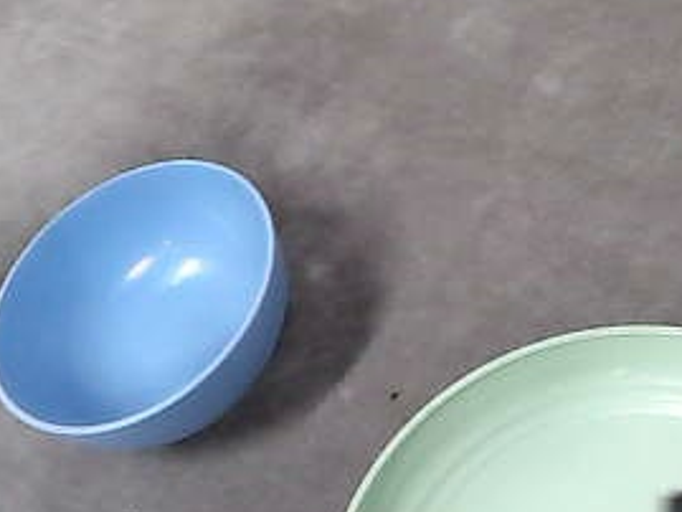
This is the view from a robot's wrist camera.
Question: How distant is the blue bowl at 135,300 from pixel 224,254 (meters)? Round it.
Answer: 0.05

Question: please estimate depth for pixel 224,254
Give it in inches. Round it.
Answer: 20

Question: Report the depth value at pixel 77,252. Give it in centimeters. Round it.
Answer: 52

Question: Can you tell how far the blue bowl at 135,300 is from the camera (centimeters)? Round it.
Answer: 53

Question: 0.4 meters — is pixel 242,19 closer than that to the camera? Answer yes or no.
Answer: No

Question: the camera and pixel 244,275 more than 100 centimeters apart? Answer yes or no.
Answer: No

